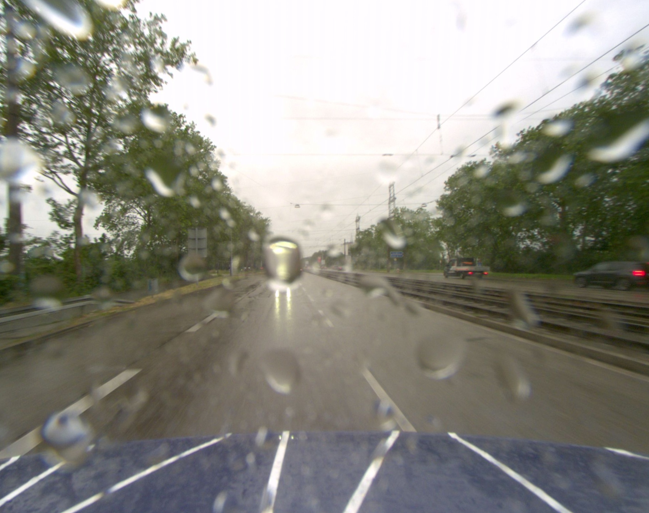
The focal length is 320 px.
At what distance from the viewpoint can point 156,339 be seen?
7179 mm

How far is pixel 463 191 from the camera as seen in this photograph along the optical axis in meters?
49.6

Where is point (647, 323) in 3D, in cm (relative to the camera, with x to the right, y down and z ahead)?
(672, 144, 770)

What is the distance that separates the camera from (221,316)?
35.2 feet

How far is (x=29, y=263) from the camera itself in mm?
14020

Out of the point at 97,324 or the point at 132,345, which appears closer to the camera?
the point at 132,345

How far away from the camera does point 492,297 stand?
12905mm

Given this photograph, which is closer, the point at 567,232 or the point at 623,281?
the point at 623,281

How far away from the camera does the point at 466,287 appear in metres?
19.2

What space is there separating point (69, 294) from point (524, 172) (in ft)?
132

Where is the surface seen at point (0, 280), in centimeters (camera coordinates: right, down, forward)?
(-1220, 91, 1074)

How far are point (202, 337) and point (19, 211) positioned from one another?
34.4ft

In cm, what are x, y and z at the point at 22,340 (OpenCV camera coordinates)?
(-709, 197, 672)

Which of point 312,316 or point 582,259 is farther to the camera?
point 582,259

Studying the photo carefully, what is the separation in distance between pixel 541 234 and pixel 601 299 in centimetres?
3484

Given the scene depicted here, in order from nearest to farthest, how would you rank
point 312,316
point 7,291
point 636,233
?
1. point 312,316
2. point 7,291
3. point 636,233

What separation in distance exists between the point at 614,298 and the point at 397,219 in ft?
201

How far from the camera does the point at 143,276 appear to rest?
26689mm

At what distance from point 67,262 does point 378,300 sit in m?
16.6

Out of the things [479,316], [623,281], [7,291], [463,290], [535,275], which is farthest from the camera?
[535,275]

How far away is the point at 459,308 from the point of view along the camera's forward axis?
10887 millimetres

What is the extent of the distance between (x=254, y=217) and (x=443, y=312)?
72562mm

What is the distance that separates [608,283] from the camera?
21.3 meters
